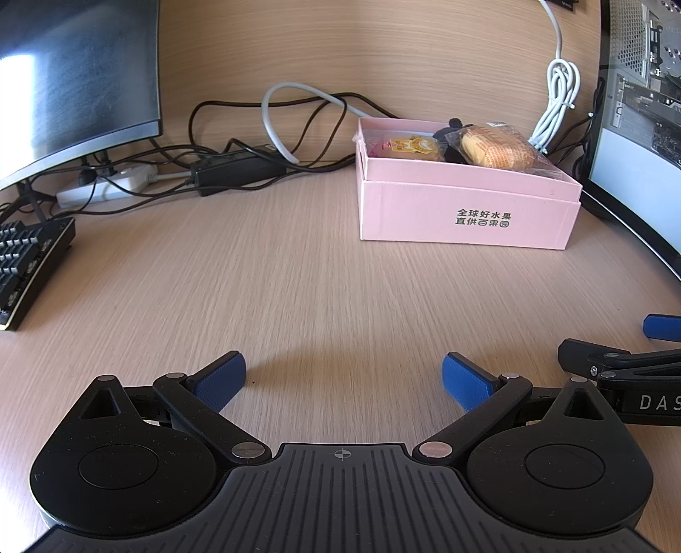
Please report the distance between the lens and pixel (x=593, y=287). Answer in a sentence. It's roughly 203 mm from the lens.
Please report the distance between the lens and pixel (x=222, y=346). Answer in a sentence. It's roughly 163 mm from the lens.
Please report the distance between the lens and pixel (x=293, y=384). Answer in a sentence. It's roughly 147 mm from the lens.
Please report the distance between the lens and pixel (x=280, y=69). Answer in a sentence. It's roughly 325 mm from the lens.
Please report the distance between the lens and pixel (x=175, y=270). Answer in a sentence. It's roughly 217 mm from the lens.
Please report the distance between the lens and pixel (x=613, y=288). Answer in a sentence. It's roughly 203 mm from the lens.
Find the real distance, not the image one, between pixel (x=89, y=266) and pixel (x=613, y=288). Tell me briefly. About 466 mm, straight-line.
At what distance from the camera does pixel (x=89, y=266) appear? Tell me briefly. About 221 mm from the camera.
